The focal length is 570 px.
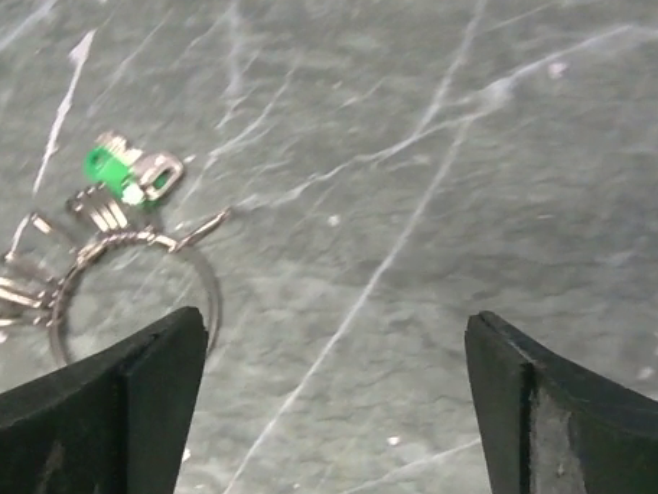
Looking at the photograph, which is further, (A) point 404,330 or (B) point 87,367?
(A) point 404,330

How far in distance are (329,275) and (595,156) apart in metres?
0.144

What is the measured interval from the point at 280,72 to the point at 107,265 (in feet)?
0.444

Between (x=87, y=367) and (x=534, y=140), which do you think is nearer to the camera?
(x=87, y=367)

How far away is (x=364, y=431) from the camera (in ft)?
0.841

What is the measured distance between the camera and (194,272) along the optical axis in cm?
28.5

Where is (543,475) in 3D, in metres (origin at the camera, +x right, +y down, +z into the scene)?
(0.036, 0.038, 0.092)

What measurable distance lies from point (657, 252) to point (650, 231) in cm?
1.0

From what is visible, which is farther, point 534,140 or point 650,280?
point 534,140

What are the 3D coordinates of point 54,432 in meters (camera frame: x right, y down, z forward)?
(-0.038, 0.025, 0.079)

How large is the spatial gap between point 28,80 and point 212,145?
0.389ft

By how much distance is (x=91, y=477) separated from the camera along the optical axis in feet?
0.296

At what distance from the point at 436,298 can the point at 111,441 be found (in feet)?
0.628

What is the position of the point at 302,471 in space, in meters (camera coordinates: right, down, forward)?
(-0.012, 0.101, 0.255)

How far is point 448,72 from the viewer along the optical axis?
0.974 ft

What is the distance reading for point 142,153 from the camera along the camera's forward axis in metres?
0.306

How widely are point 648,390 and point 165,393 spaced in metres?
0.219

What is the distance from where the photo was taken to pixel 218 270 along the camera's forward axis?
0.284 m

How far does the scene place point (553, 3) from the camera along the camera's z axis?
300mm

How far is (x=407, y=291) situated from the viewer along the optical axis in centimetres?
27.0

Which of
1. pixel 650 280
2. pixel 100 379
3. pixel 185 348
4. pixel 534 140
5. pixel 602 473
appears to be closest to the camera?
pixel 602 473

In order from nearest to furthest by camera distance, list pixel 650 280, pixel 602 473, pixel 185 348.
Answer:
pixel 602 473
pixel 185 348
pixel 650 280

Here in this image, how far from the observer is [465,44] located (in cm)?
30.0
